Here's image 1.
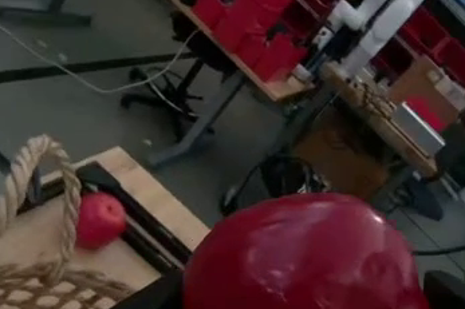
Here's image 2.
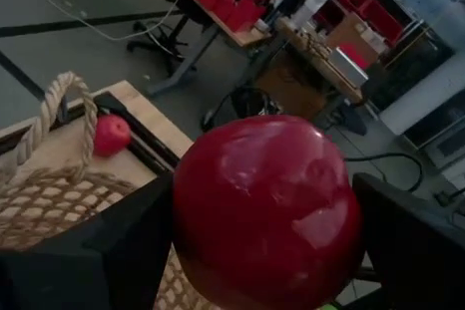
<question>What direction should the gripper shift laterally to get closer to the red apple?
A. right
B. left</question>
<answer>B</answer>
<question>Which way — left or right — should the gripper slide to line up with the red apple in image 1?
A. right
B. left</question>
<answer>B</answer>
